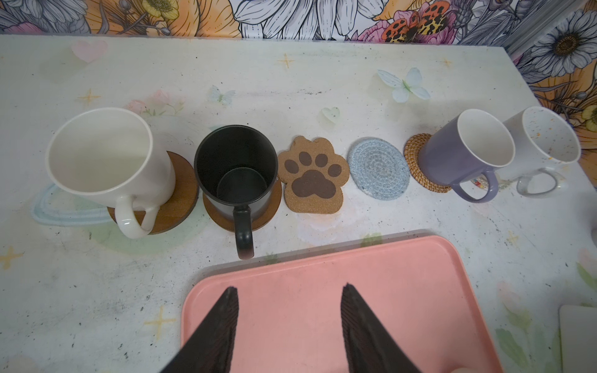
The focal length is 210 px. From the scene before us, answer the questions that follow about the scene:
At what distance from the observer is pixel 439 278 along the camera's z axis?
30.2 centimetres

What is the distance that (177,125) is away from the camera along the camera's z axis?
327mm

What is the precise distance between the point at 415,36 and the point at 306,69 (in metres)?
0.31

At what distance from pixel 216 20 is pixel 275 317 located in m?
0.48

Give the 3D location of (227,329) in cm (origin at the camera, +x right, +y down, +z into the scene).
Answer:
(-2.4, 5.3, 7.9)

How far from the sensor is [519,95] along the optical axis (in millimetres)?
480

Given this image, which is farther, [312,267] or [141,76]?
[141,76]

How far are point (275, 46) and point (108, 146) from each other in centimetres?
33.5

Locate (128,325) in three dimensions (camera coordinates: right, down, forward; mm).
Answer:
(-181, 151, 232)

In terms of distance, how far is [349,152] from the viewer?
1.168ft

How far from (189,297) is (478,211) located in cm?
45.5

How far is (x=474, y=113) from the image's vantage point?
0.31 meters

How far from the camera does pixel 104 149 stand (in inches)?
8.68

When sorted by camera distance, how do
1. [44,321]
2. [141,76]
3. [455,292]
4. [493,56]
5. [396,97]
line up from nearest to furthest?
[44,321] → [455,292] → [141,76] → [396,97] → [493,56]

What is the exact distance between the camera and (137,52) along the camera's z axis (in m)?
0.36

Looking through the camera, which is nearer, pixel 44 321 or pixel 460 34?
pixel 44 321

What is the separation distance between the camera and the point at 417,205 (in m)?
0.34
